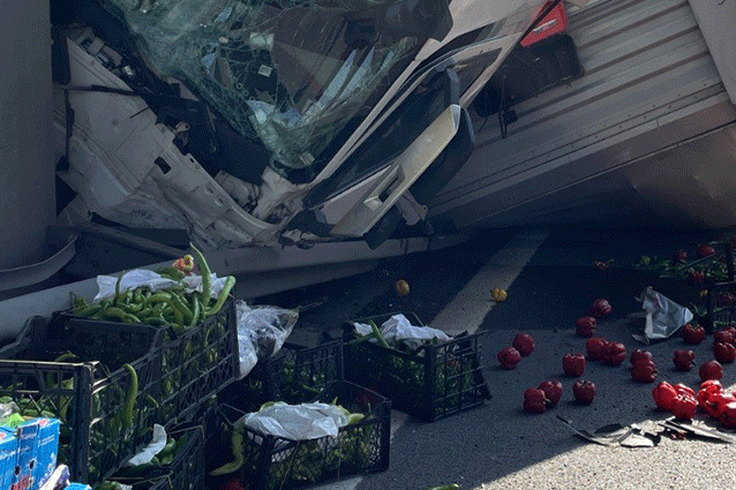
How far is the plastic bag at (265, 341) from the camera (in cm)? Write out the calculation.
Opposite edges: (241, 300), (241, 378)
Real size ≈ 31.5 cm
Size in the image = 378 - 300 = 78 px
Focal length ≈ 1070 px
Distance = focal length · real size / size in the image = 1070 · 31.5 / 78 = 432.1 cm
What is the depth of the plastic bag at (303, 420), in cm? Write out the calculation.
Opposite edges: (241, 420), (349, 420)
Real size ≈ 37.4 cm
Size in the image = 349 - 241 = 108 px
Distance = focal length · real size / size in the image = 1070 · 37.4 / 108 = 370.5 cm
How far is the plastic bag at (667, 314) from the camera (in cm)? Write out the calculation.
Opposite edges: (651, 286), (651, 341)
Real size ≈ 30.9 cm
Size in the image = 341 - 286 = 55 px
Distance = focal length · real size / size in the image = 1070 · 30.9 / 55 = 601.1 cm
